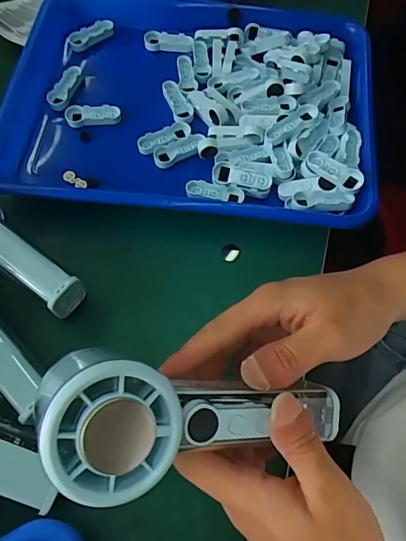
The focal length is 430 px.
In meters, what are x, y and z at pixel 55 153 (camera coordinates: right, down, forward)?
(-0.132, -0.105, 0.385)

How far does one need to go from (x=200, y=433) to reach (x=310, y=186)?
0.771 ft

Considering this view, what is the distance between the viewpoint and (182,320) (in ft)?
1.155

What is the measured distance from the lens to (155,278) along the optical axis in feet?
1.182

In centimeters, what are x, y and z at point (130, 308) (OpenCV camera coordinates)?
(-6.0, 3.1, 35.4)

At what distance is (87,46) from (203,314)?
0.971ft

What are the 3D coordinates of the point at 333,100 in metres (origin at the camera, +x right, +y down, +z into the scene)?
(0.123, -0.160, 0.402)

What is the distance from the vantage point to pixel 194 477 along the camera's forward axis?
21.7 centimetres

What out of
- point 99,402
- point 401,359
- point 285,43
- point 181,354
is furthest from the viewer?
point 285,43

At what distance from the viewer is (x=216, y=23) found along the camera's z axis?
0.429 metres

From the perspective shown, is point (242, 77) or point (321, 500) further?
point (242, 77)

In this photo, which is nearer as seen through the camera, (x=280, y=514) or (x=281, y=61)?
(x=280, y=514)

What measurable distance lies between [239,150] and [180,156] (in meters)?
0.053

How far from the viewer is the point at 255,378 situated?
0.217 m

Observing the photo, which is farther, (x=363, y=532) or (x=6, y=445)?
(x=6, y=445)

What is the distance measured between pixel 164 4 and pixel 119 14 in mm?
48

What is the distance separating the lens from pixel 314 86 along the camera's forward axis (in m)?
0.404

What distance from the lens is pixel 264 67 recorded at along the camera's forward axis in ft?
1.388

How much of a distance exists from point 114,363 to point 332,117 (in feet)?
1.053

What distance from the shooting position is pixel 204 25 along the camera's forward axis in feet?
1.407

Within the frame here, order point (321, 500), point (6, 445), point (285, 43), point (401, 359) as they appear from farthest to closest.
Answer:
point (285, 43) > point (401, 359) > point (6, 445) > point (321, 500)

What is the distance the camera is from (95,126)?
39.4cm

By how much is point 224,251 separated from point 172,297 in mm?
57
